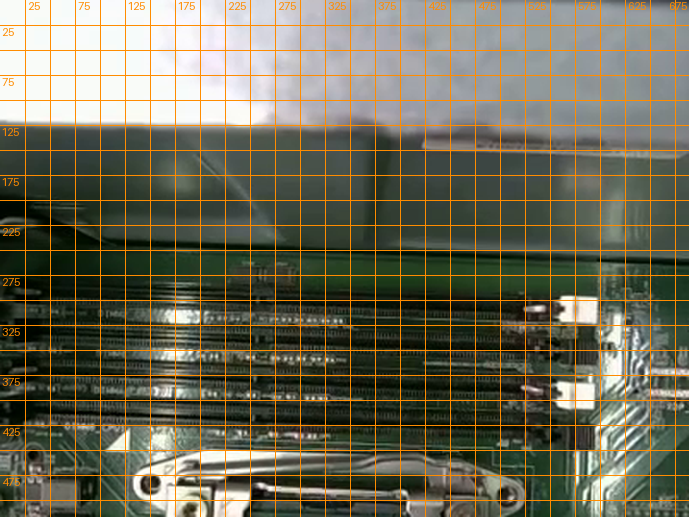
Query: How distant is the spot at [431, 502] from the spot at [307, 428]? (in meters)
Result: 0.037
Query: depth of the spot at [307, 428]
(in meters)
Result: 0.176
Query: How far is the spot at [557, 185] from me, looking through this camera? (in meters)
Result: 0.098
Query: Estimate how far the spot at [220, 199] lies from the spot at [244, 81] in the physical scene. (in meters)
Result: 0.098
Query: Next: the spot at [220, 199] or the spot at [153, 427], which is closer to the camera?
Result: spot at [220, 199]
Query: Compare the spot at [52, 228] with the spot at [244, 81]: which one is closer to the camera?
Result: spot at [244, 81]
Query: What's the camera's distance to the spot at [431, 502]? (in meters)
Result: 0.168
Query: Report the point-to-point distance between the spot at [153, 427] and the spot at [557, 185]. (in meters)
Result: 0.127
